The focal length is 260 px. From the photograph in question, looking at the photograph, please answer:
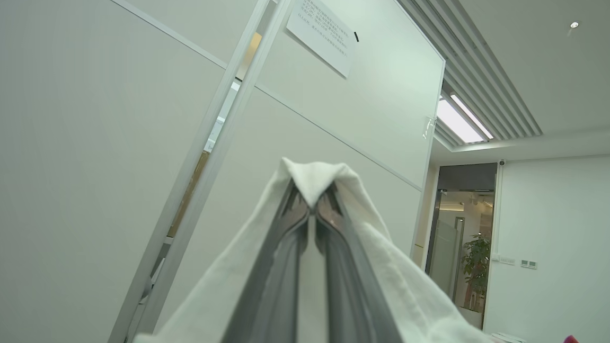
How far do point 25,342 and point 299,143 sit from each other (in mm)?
804

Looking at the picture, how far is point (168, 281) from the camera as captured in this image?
2.084ft

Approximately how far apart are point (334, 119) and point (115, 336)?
894 mm

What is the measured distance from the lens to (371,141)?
111.4cm

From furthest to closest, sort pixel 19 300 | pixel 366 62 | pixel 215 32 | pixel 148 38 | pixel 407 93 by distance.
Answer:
pixel 407 93 → pixel 366 62 → pixel 215 32 → pixel 148 38 → pixel 19 300

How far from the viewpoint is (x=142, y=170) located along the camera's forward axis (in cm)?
61.1

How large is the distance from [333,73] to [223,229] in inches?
27.43

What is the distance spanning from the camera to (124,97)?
593mm

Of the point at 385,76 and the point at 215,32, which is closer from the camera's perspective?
the point at 215,32

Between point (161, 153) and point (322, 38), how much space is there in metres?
0.711

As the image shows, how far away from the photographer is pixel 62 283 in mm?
522

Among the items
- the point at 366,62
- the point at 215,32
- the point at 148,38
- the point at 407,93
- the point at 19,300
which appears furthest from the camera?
the point at 407,93

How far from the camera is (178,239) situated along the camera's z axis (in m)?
0.650

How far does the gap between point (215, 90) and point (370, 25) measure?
81.4 cm

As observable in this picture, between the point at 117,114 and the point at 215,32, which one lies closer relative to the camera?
the point at 117,114

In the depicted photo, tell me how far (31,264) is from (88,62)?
44.3 cm

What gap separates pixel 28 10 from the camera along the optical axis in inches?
19.27

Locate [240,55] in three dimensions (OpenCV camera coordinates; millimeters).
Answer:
(-193, -348, 760)

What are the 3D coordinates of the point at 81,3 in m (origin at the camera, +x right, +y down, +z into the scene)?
(-0.506, -0.381, 0.545)

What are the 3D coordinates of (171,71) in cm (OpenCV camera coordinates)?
(-34.4, -25.8, 65.1)

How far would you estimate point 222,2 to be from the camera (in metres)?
0.742

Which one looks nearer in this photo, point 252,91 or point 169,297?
point 169,297

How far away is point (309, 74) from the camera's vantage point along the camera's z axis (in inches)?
36.48
